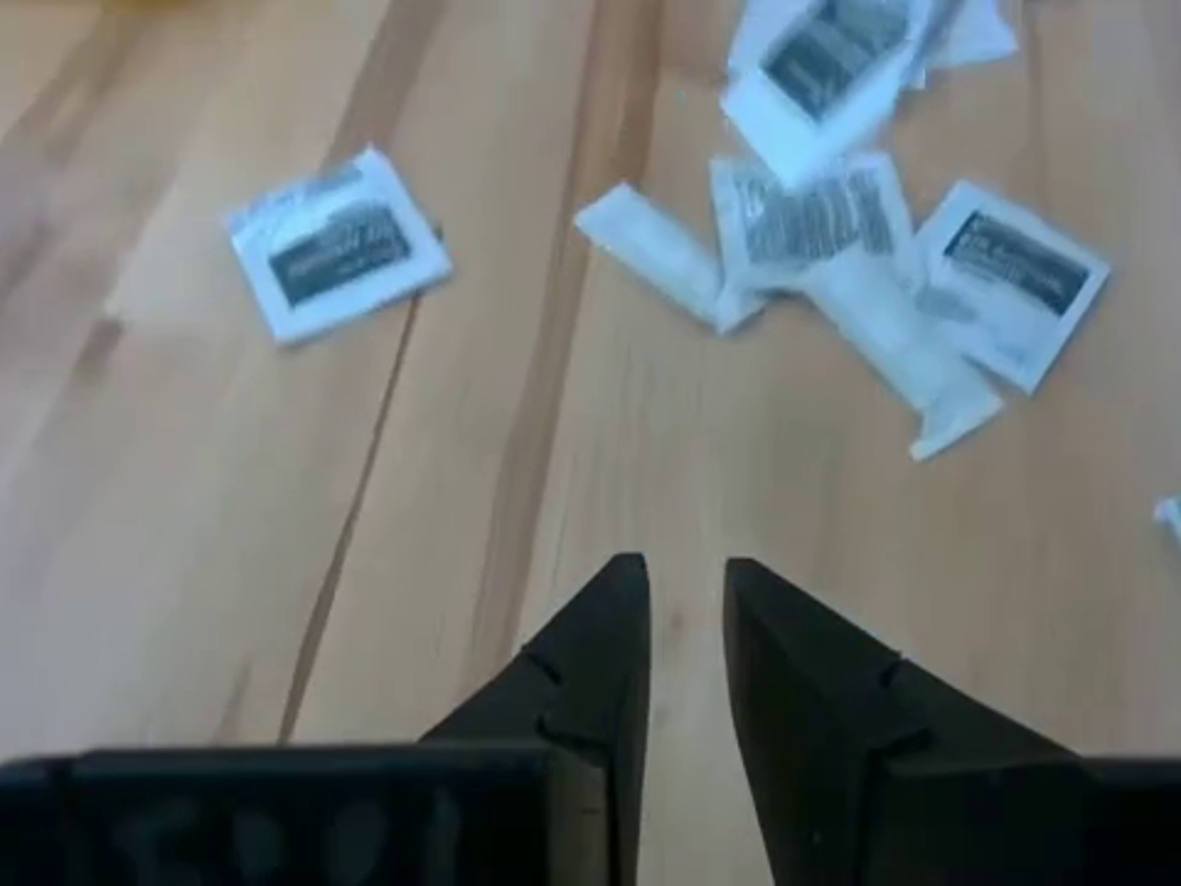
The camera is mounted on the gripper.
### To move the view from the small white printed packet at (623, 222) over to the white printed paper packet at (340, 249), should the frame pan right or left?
left

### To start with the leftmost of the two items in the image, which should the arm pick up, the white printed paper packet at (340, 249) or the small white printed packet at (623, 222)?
the white printed paper packet

